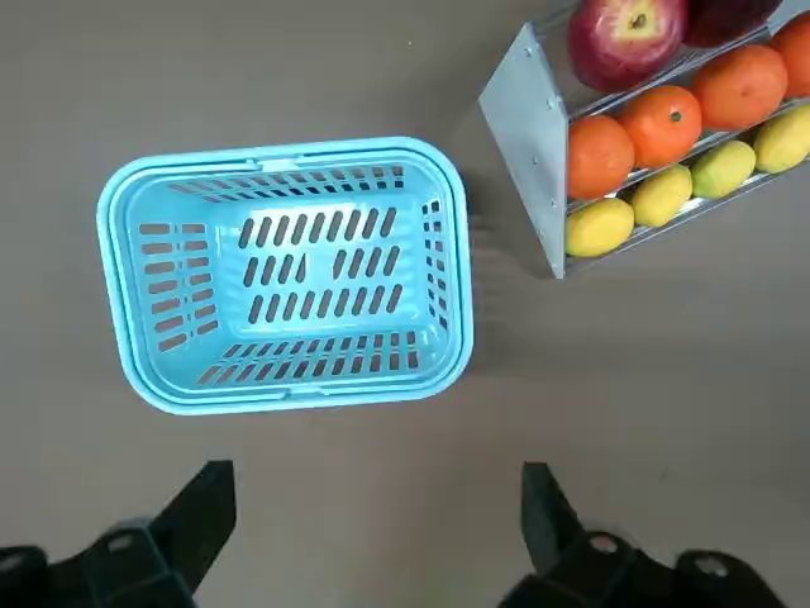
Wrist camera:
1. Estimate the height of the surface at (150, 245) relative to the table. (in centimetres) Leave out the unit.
12.8
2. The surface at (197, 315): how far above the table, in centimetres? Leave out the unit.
5.7
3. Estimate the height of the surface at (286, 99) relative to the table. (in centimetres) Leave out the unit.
0.0
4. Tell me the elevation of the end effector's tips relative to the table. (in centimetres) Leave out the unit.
46.2
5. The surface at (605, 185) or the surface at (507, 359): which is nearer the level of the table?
surface at (507, 359)
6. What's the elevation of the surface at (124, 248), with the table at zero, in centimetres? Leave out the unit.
16.3
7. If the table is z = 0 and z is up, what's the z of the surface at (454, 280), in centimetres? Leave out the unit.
17.4
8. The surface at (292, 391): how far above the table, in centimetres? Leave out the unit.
16.0
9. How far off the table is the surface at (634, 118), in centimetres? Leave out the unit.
14.6
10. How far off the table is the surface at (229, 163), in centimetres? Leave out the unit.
17.1
